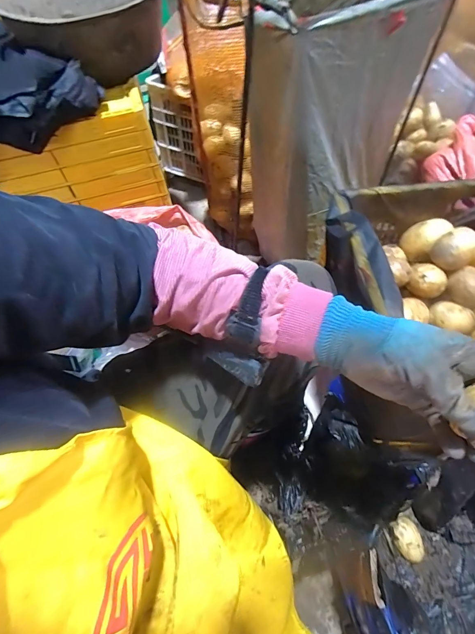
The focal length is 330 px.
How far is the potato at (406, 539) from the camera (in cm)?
63.9
